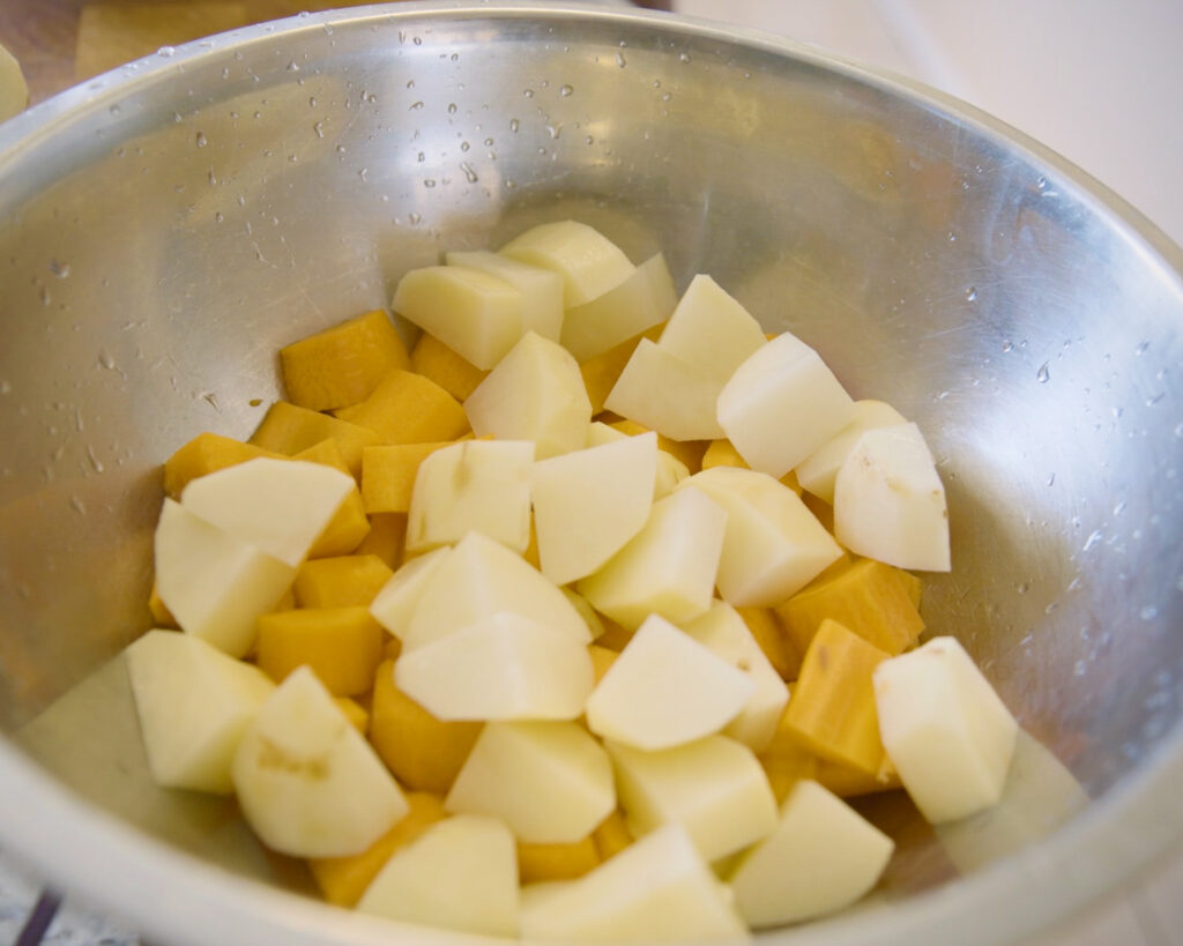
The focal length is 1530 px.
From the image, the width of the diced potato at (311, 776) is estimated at 3.3 cm.
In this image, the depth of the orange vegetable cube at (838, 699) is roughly 31.3 cm.
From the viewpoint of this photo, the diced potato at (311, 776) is 27.8 cm away.
